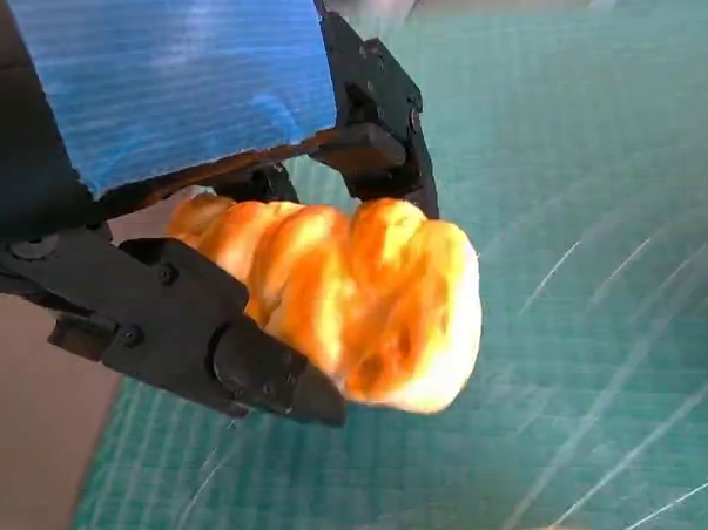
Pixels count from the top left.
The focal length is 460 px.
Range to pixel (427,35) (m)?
That's 0.314m.
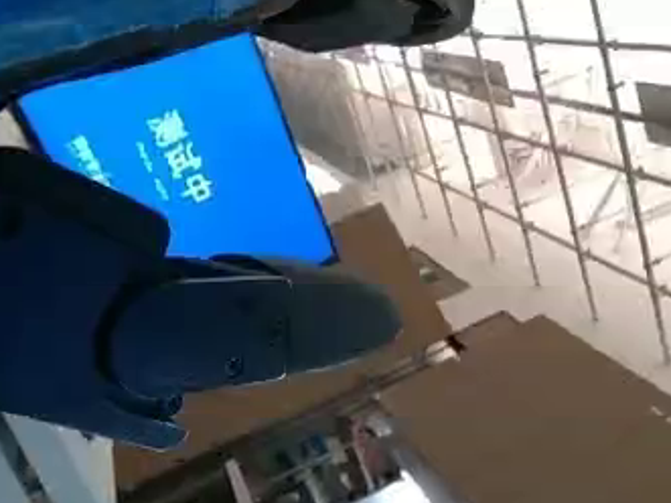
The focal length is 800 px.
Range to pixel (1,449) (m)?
That's 1.002m.
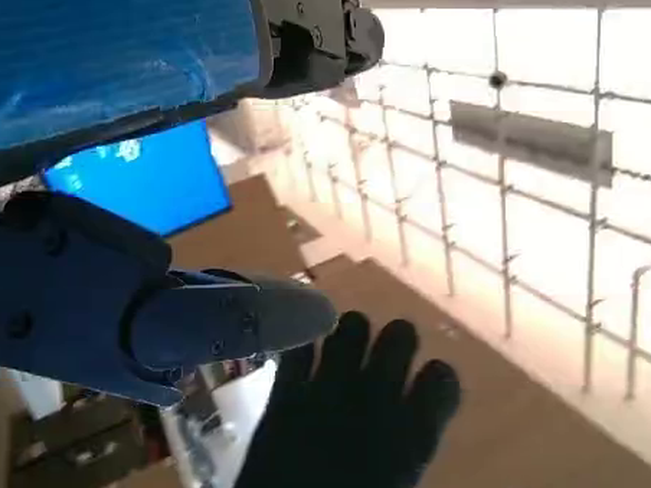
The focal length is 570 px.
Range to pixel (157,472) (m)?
That's 2.314m.
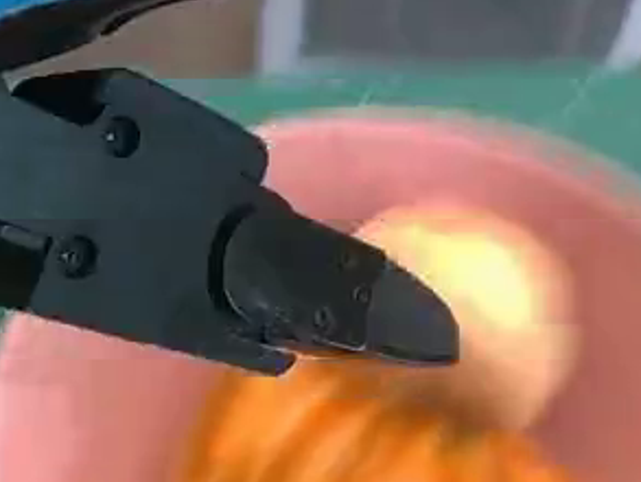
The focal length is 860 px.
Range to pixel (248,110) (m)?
That's 0.399m.
